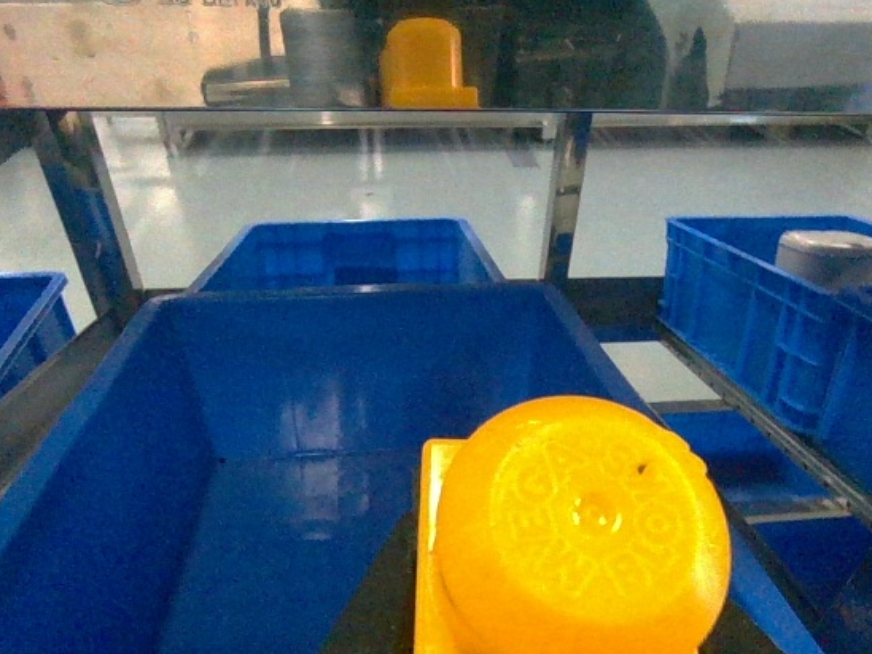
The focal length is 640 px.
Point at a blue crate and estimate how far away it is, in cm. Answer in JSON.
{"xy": [435, 252], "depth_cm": 97.1}
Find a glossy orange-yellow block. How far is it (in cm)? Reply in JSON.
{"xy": [576, 540], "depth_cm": 6.3}
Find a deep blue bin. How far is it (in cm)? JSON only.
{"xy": [172, 556], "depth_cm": 49.1}
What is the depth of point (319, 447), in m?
0.631
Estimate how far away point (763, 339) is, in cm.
76.4
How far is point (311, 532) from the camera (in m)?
0.548
